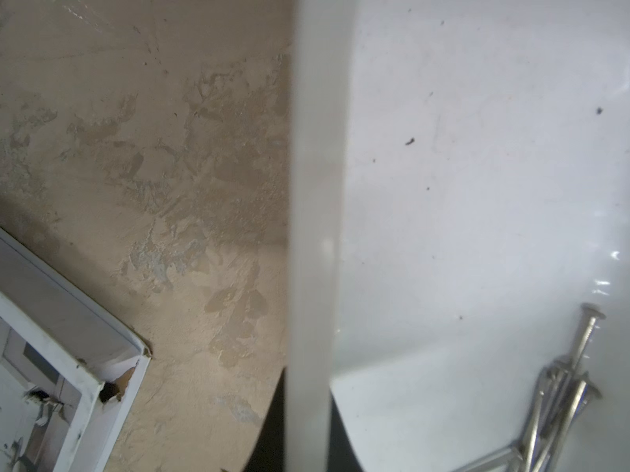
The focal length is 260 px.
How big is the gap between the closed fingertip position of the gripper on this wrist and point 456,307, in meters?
0.07

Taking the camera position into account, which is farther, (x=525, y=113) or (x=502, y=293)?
(x=502, y=293)

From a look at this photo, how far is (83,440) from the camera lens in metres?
0.17

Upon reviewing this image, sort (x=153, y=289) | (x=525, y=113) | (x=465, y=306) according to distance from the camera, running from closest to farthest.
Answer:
(x=525, y=113)
(x=465, y=306)
(x=153, y=289)

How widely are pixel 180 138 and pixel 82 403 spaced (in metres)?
0.17

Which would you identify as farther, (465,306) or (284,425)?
(465,306)

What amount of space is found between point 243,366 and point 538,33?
21.7 centimetres

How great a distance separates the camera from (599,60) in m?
0.09

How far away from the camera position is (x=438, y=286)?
110 mm

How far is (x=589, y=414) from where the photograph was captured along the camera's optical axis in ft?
0.45

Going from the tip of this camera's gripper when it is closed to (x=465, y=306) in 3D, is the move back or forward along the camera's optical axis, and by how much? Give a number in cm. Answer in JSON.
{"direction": "forward", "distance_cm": 1.9}

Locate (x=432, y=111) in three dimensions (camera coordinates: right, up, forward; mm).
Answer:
(41, 41, 92)

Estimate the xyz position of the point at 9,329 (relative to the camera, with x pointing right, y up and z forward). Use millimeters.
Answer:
(-206, -59, 174)

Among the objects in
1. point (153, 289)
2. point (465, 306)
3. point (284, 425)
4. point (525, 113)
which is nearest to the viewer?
point (284, 425)

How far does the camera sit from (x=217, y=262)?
187 millimetres

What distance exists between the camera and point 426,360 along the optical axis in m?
0.12

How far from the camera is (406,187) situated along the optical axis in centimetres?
9.8

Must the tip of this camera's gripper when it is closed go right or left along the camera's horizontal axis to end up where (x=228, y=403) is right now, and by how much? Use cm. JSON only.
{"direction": "left", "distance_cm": 6.0}

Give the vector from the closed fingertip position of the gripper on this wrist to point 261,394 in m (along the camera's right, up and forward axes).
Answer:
(-0.035, -0.054, 0.088)

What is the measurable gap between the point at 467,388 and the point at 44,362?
0.25 metres

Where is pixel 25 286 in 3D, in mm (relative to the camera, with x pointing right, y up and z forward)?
(-220, -36, 195)

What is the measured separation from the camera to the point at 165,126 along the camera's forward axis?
0.19m

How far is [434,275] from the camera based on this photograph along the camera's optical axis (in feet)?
0.35

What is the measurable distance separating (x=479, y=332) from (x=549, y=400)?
0.06 metres

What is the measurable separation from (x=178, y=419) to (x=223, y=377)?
1.97 inches

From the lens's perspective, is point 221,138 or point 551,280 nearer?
point 551,280

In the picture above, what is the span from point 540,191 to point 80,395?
0.863ft
